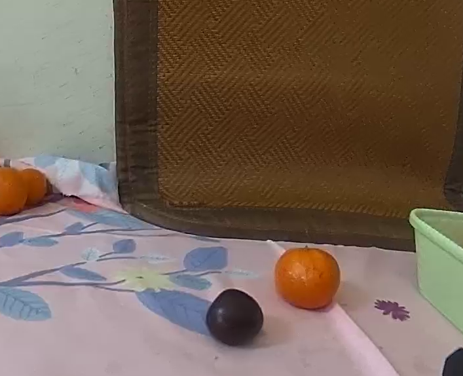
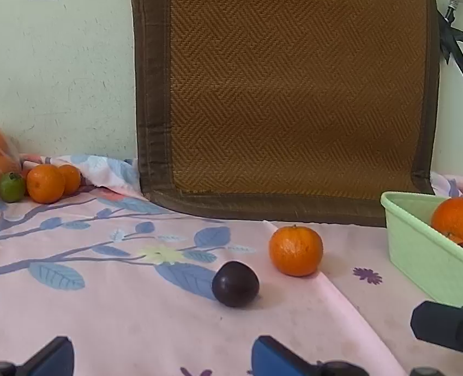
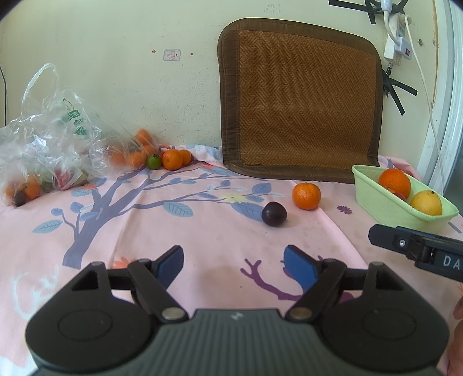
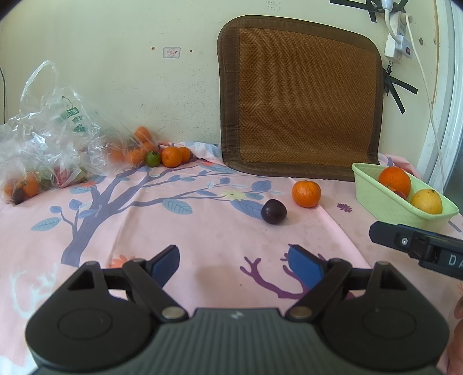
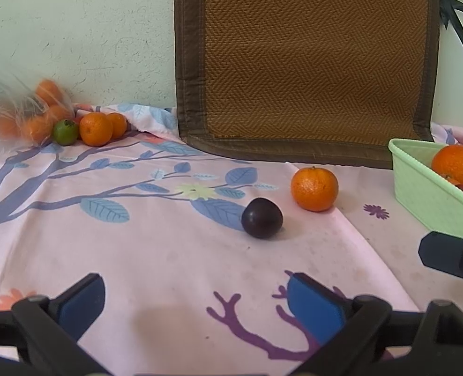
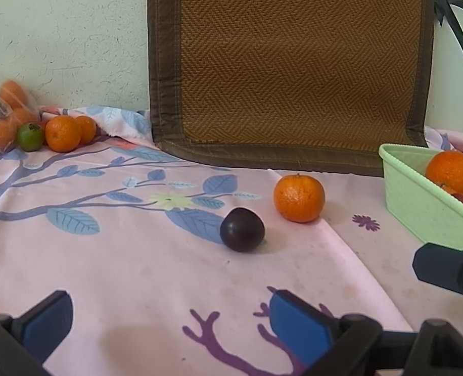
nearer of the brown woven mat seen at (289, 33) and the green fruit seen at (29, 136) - The green fruit
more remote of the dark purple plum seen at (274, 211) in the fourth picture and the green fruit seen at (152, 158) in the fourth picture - The green fruit
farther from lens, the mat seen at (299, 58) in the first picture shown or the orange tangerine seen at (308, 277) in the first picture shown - The mat
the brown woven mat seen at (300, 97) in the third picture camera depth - 39.4 cm
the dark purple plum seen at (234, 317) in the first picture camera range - 22.9 cm
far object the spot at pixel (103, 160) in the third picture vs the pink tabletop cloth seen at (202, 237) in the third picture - The spot at pixel (103, 160) in the third picture
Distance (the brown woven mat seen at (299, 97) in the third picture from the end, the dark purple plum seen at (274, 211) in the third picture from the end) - 28.6 cm
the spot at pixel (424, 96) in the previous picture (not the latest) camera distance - 46.8 cm
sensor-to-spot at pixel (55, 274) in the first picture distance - 26.8 cm
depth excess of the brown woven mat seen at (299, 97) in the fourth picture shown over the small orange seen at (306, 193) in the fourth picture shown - 12.7 cm
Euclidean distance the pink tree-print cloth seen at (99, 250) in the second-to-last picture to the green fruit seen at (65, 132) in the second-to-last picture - 19.5 cm
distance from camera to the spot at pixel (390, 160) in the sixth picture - 31.0 cm
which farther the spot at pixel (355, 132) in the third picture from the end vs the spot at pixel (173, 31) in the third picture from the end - The spot at pixel (355, 132) in the third picture from the end
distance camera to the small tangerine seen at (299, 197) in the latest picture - 27.4 cm
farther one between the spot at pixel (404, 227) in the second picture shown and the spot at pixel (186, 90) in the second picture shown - The spot at pixel (186, 90) in the second picture shown
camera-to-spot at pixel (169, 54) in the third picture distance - 33.8 cm
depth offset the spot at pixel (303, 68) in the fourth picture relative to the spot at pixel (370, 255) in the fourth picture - 16.4 cm
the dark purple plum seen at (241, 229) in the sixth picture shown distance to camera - 23.2 cm
